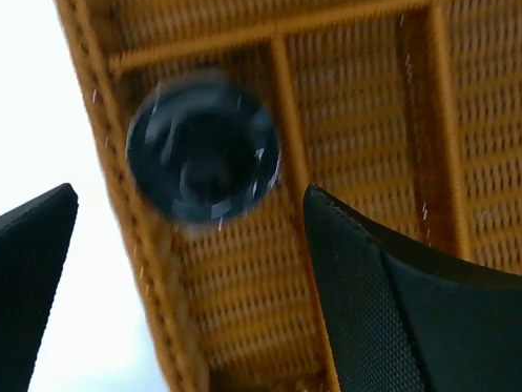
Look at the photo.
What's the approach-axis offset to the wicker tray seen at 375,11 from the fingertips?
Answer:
approximately 4.0 inches
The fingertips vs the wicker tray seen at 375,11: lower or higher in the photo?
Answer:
lower
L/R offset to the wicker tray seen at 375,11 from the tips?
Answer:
3.6 inches right
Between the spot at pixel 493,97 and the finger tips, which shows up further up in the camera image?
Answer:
the spot at pixel 493,97
